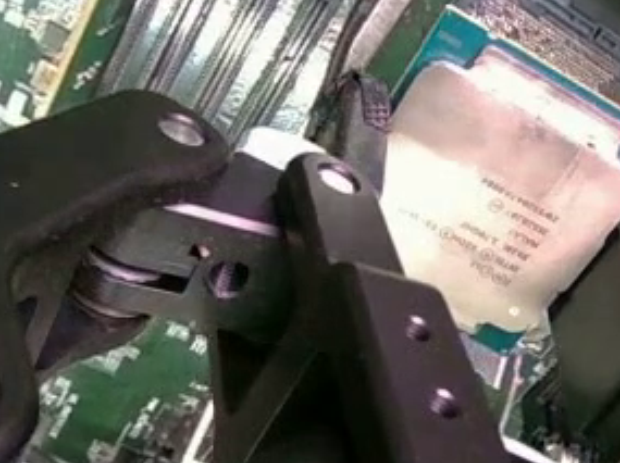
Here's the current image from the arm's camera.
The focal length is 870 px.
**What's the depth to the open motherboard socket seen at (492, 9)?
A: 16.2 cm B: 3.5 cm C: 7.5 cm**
A

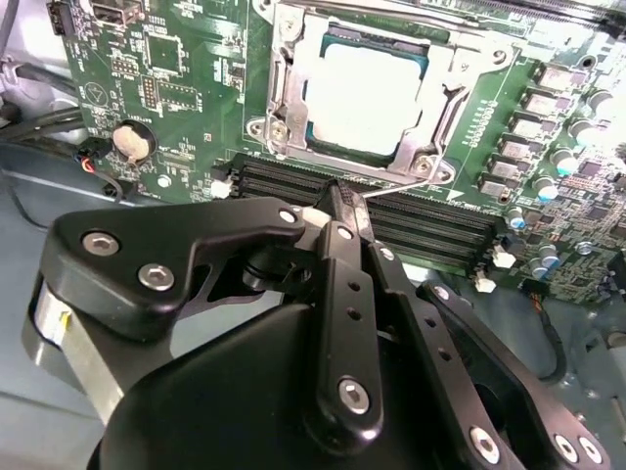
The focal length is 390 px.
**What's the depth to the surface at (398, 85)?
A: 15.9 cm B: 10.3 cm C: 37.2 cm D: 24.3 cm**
A

